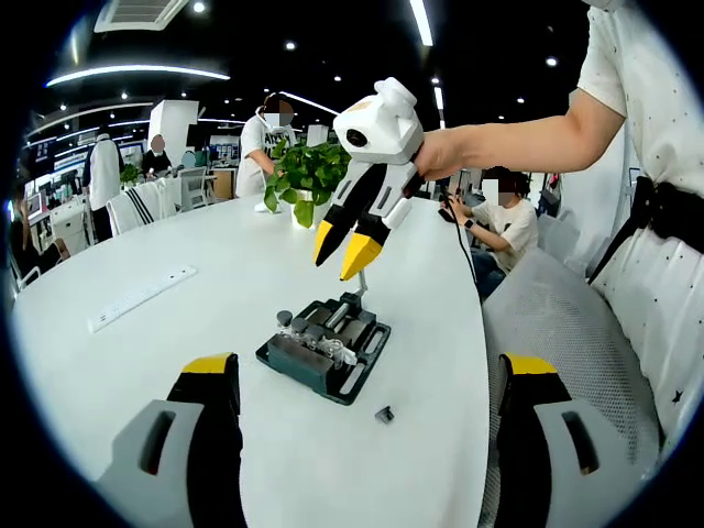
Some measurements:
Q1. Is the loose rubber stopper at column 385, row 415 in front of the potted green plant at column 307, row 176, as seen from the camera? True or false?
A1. true

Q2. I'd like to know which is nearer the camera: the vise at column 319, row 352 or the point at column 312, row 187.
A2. the vise at column 319, row 352

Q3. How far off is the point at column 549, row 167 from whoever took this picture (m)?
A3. 0.205 m

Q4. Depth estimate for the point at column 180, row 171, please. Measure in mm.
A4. 2100 mm

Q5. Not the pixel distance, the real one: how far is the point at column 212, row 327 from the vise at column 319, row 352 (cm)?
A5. 18.7 cm

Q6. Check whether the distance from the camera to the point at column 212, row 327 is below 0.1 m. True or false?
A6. false

